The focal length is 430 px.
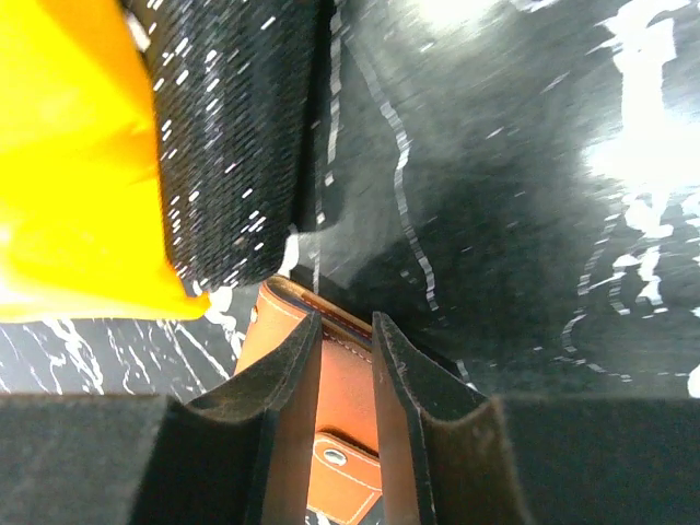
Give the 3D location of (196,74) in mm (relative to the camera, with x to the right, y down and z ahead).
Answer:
(-36, -44, 98)

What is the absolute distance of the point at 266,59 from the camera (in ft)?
0.312

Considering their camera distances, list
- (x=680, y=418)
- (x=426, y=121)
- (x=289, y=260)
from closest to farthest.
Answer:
(x=680, y=418) < (x=426, y=121) < (x=289, y=260)

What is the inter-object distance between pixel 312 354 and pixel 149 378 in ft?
0.540

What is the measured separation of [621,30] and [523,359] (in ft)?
0.316

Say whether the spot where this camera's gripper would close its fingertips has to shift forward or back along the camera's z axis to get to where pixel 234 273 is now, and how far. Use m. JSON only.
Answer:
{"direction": "back", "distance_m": 0.022}

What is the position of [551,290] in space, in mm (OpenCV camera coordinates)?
(60, 7, 127)

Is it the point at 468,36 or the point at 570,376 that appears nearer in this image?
the point at 468,36

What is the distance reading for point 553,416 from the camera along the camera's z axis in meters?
0.033

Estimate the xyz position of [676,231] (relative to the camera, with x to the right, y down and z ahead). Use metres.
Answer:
(0.083, -0.009, 0.108)

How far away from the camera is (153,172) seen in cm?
13.0

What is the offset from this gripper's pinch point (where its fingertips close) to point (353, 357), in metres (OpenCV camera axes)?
(0.003, 0.012, 0.001)

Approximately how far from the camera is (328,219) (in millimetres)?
145

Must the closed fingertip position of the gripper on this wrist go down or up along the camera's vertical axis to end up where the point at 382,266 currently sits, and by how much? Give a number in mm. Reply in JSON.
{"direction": "up", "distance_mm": 20}

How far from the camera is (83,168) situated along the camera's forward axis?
10.9 cm

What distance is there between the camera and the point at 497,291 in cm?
13.4

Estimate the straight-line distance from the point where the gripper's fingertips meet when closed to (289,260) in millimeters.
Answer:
32

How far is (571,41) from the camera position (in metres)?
0.098

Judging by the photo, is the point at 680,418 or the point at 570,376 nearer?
the point at 680,418

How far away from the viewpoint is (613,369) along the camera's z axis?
13.2cm

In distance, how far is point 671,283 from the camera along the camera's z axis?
114 mm

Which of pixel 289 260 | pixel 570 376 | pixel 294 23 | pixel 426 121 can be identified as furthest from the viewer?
pixel 289 260

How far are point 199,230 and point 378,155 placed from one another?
5.6 cm

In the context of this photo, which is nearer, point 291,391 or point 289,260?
point 291,391

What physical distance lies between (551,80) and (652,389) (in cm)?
9.8

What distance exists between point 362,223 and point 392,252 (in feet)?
0.044

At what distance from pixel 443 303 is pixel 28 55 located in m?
0.134
